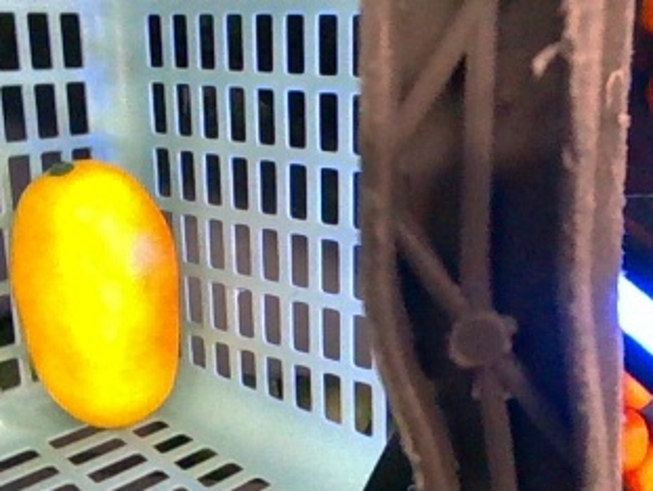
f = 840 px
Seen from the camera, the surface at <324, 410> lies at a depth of 32 cm.
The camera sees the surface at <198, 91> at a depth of 33 cm.
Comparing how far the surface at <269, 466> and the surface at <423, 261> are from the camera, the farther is the surface at <269, 466>.
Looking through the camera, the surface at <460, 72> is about 7 cm away.
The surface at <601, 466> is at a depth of 7 cm.
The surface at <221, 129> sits 33 cm from the camera.
